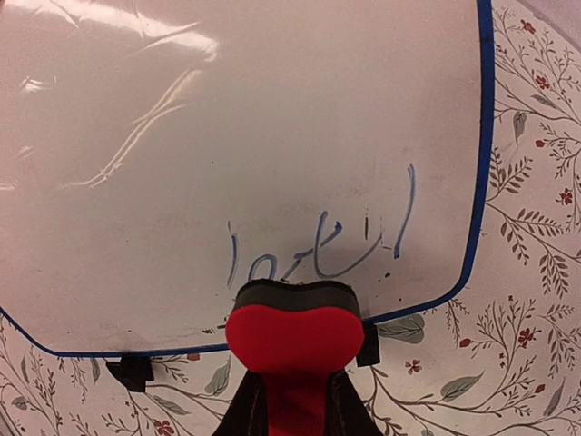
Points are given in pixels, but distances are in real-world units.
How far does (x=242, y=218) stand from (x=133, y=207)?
0.158ft

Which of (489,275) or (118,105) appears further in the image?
(489,275)

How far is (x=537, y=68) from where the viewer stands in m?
0.199

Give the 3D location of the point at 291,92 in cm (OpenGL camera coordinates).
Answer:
(0.0, 4.3, -10.3)

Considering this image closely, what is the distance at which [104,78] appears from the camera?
91mm

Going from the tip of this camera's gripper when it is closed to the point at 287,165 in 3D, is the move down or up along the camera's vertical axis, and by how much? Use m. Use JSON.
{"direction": "up", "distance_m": 0.072}

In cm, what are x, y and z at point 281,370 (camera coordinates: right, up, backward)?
(-0.3, -4.4, -8.2)

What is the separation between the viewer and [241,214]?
0.128m

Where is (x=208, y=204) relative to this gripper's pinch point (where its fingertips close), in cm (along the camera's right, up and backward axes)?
(-3.6, 5.7, -3.0)

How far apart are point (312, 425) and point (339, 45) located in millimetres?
128

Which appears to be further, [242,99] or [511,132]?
[511,132]

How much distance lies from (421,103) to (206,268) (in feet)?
0.389

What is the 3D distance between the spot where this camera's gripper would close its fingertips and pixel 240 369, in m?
0.103

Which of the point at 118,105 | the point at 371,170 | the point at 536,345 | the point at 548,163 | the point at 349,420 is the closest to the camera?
the point at 349,420

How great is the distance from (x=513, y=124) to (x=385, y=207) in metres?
0.160

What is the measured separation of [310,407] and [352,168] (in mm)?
89

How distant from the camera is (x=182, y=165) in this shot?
114mm

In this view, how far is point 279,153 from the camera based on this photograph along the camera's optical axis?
115 millimetres

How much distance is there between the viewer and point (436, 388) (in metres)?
0.164

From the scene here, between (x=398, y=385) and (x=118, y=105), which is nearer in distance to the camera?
(x=118, y=105)

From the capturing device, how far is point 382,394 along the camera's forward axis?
0.167 meters

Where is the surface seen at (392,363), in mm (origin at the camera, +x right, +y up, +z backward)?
(62, -91, -171)

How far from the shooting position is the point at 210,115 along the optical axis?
0.343 feet

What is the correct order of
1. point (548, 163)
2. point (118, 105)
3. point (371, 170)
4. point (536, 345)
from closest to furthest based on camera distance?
point (118, 105) < point (371, 170) < point (536, 345) < point (548, 163)

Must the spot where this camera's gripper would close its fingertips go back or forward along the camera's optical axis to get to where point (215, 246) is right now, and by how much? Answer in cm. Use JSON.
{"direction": "forward", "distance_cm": 4.2}

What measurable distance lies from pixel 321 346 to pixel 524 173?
20.6cm

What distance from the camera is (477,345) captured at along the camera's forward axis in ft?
0.544
